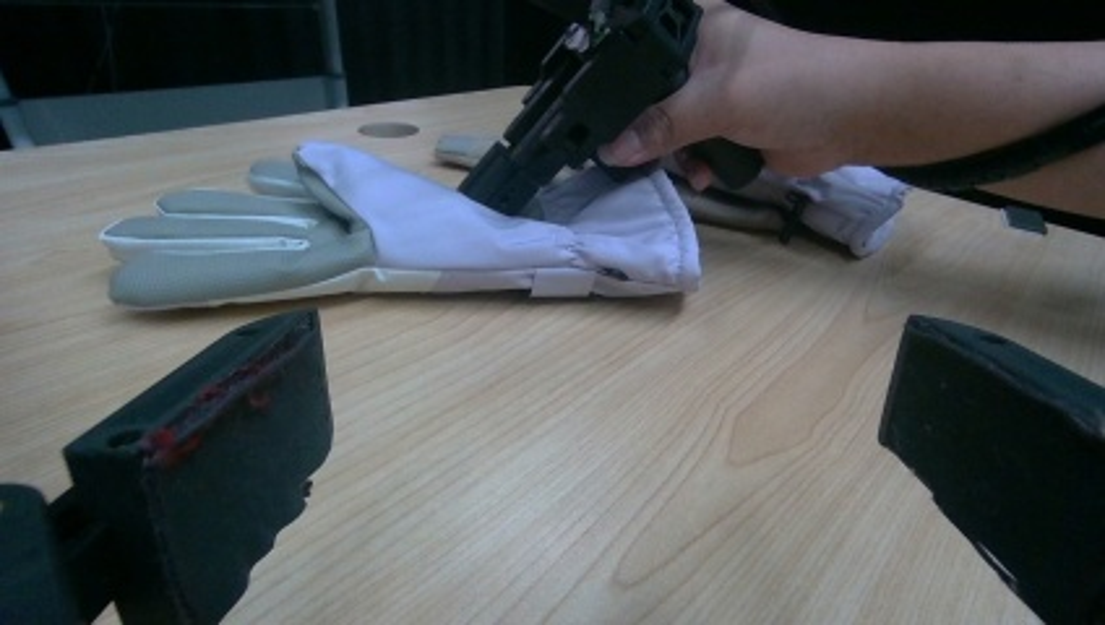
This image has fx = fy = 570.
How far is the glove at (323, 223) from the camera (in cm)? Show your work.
Real span: about 25.1 cm
Endpoints: (105, 230), (686, 214)
Span in the image = sqrt((686 - 105)^2 + (230 - 214)^2) = 581 px
Depth = focal length * real span / span in the image = 570 * 25.1 / 581 = 24.6 cm
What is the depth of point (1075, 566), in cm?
6.1
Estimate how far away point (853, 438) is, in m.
0.19
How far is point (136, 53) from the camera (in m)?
1.20
